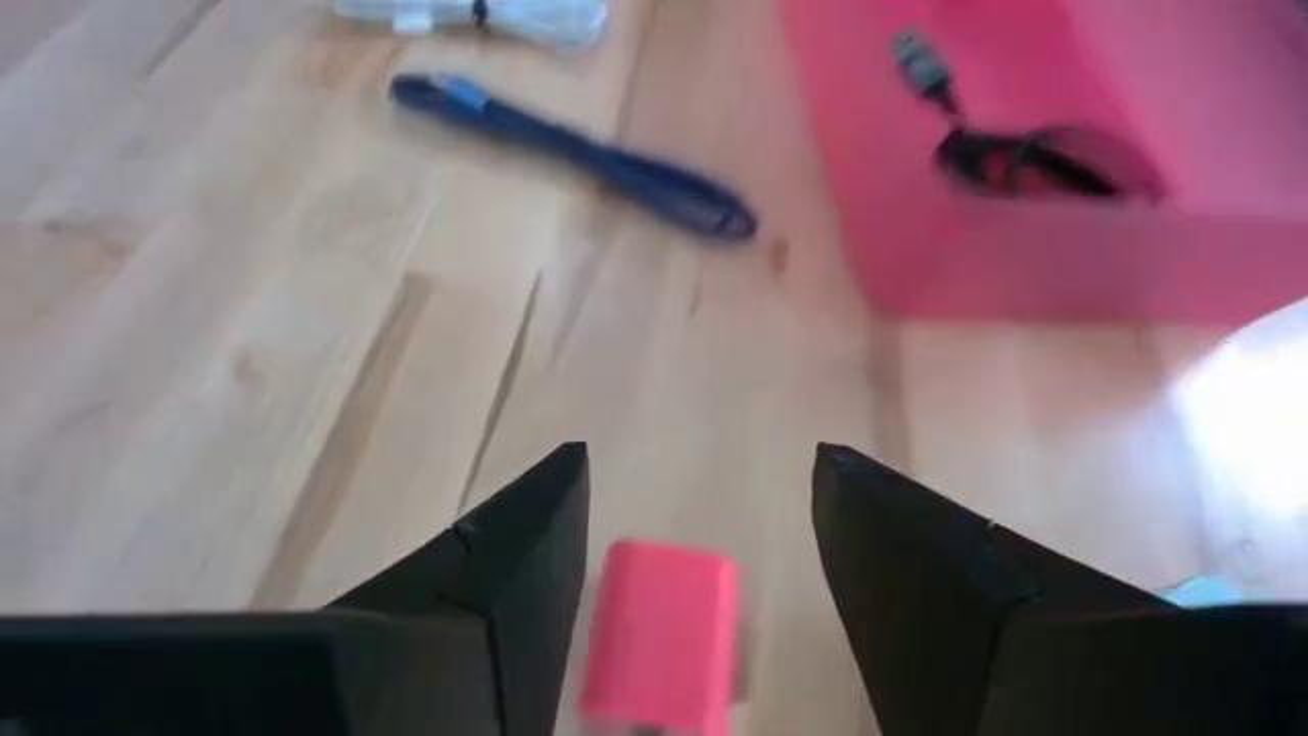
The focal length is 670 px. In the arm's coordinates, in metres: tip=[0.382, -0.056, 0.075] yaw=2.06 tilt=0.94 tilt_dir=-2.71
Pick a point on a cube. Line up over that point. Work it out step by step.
Cube: at (659, 634)
Where the gripper would land: (680, 574)
Gap right in the picture ≈ -0.006 m
Gap up in the picture ≈ -0.013 m
Picture right, in the arm's axes = (cos(yaw), sin(yaw)) = (cos(2.06), sin(2.06)) = (-0.470, 0.883)
Picture up, in the arm's axes = (-sin(yaw), cos(yaw)) = (-0.883, -0.470)
Move = gap right × picture right + gap up × picture up = -0.006 × (-0.470, 0.883) + (-0.013) × (-0.883, -0.470) = (0.014, 0.001) m
Goal = tip + move = (0.382, -0.056) + (0.014, 0.001) = (0.396, -0.055) m
Length of the move = √(0.014² + 0.001²) = 0.014 m
Lined up before moving (within 0.02 m)? 0.014 < 0.02, so yes
